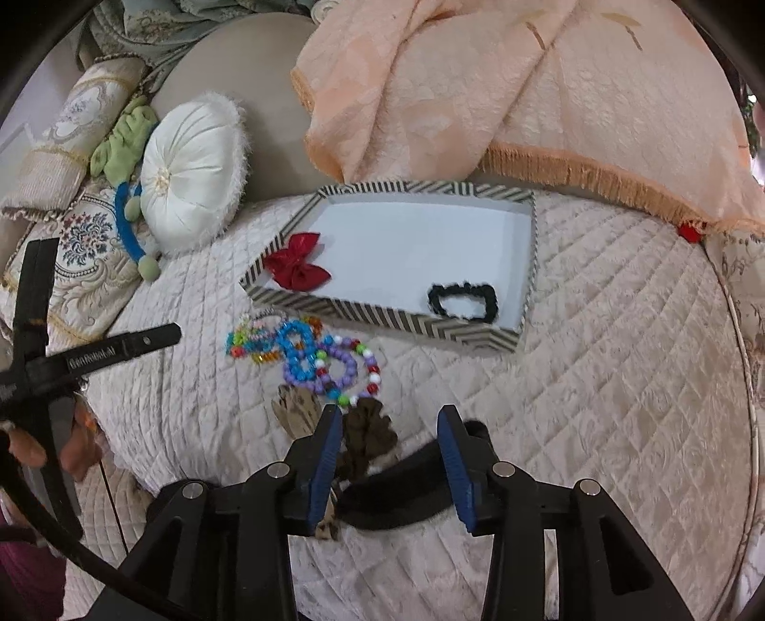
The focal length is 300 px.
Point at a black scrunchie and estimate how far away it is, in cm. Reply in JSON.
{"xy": [484, 292], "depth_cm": 26.4}
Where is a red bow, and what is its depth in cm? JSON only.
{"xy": [288, 266], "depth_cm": 34.7}
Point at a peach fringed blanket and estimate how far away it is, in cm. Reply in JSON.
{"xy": [495, 104], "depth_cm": 27.4}
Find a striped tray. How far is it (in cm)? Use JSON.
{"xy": [495, 337], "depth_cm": 22.7}
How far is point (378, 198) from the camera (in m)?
0.417
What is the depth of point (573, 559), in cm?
4.6
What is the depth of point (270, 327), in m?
0.333
